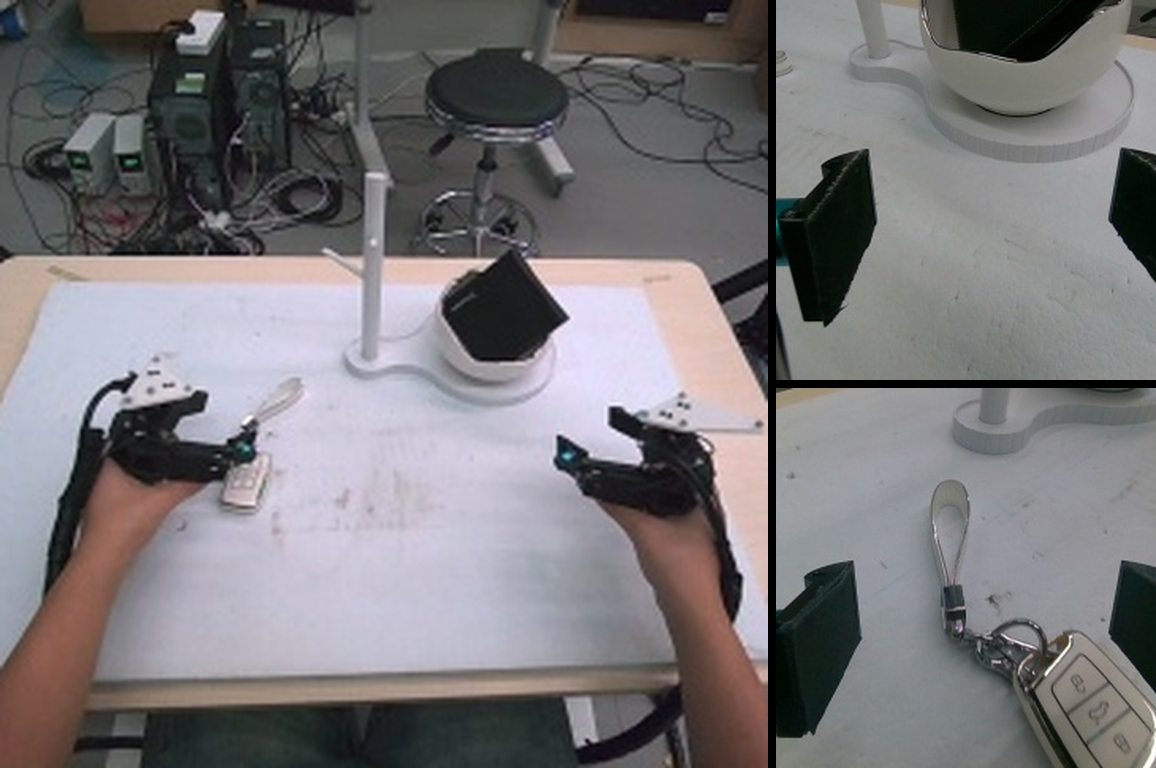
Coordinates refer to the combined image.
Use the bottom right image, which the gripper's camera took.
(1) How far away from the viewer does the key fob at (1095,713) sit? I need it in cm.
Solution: 11.4
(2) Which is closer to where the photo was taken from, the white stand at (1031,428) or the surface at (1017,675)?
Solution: surface at (1017,675)
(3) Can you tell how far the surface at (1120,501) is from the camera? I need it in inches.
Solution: 8.7
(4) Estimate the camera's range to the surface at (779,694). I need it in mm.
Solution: 68
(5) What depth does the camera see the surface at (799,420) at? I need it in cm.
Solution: 26.0
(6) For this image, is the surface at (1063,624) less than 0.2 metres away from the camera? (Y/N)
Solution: Y
